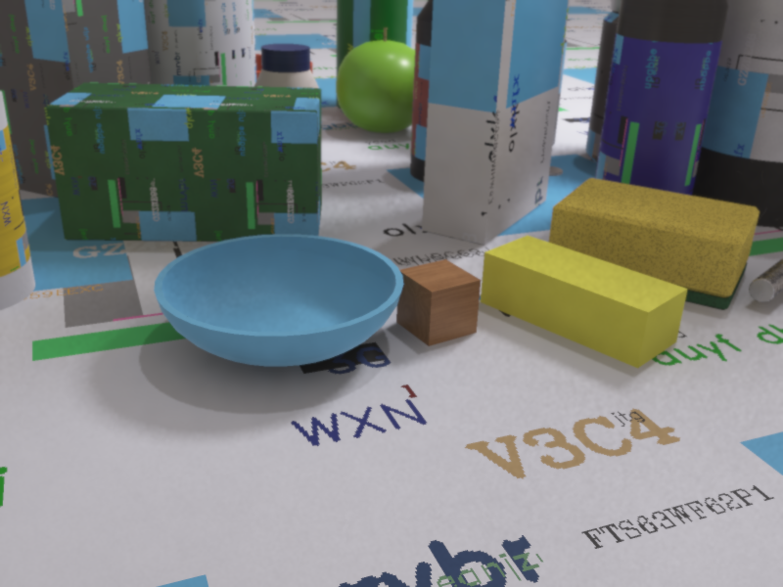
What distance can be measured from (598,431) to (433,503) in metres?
0.072

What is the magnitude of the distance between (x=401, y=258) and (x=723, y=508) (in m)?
0.215

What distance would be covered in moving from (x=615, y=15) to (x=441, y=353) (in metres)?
0.339

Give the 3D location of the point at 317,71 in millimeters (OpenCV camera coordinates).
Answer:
(-83, -250, 908)

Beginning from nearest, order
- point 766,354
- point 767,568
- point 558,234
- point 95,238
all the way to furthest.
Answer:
point 767,568 → point 766,354 → point 558,234 → point 95,238

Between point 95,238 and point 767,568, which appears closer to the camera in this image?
point 767,568

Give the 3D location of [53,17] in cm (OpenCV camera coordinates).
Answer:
(-18.4, -15.1, 43.8)

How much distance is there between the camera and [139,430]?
0.275 metres

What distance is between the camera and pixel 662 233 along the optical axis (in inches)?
14.81

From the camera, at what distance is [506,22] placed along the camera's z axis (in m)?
0.393

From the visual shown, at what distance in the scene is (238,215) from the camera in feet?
1.401

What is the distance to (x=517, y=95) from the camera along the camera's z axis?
0.428 metres

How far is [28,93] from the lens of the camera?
18.39 inches

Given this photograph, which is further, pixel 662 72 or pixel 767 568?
pixel 662 72

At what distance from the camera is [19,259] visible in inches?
14.03

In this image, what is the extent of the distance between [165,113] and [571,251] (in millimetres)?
211

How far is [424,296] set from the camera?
330 mm
